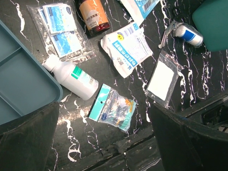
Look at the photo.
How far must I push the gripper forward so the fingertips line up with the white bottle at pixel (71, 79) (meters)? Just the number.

0.097

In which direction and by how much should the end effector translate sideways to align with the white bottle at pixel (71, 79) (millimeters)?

left 57

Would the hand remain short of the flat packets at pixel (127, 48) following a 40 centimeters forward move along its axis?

No.

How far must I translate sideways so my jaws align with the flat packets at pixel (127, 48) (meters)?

right 0.050

